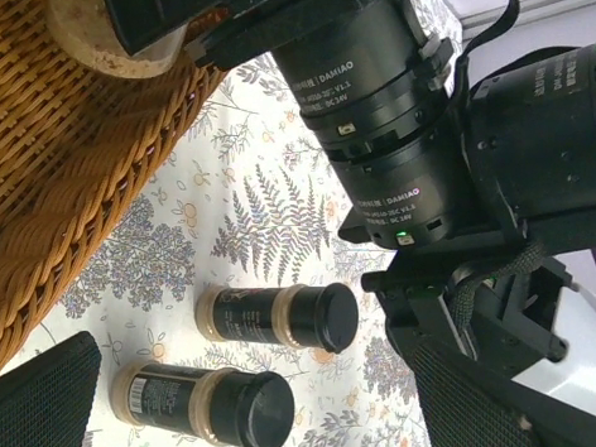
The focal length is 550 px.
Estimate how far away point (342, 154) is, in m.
0.225
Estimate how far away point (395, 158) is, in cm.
21.3
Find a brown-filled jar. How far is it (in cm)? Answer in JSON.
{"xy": [230, 407], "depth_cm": 25.7}
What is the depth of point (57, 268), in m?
0.228
